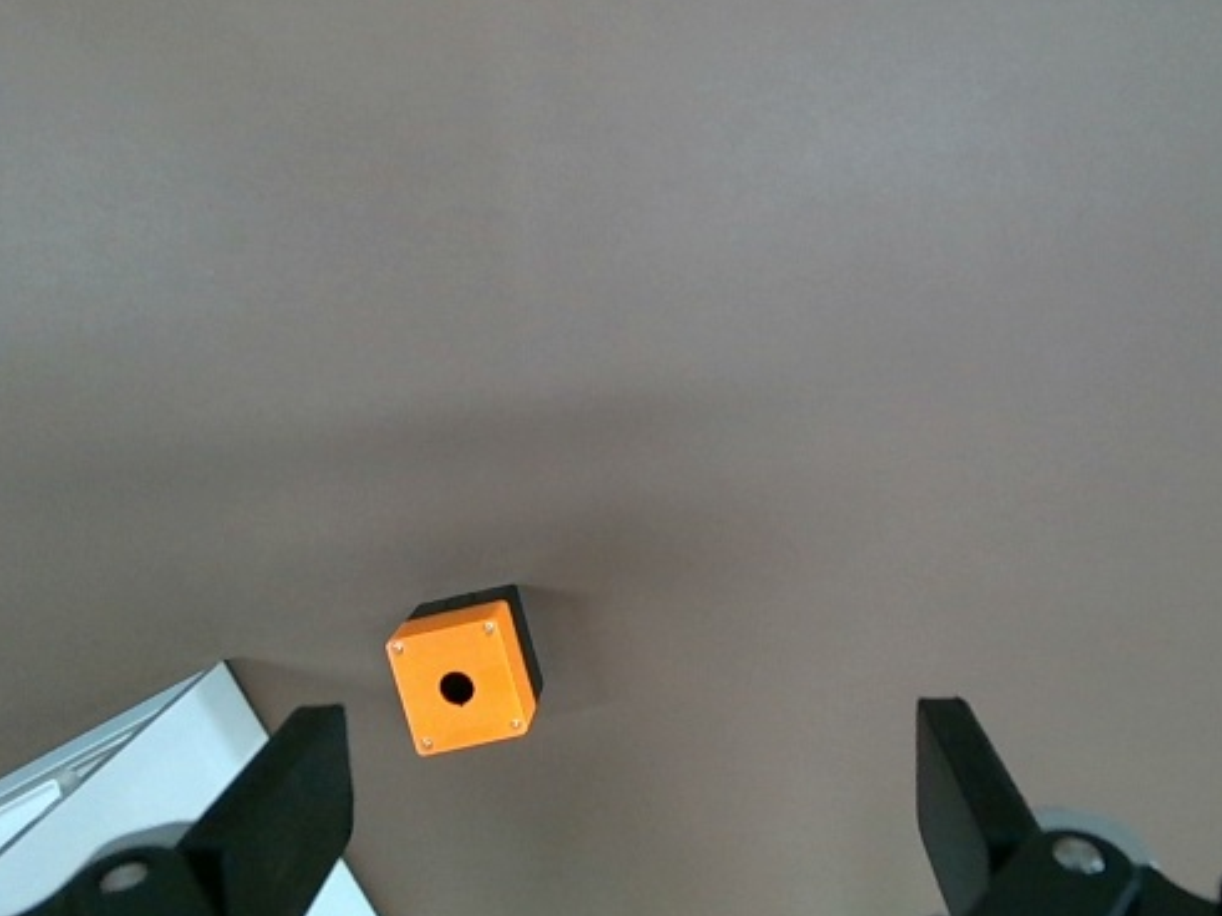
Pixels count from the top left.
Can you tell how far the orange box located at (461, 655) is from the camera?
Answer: I'd estimate 59.0cm.
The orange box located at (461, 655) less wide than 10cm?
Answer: Yes
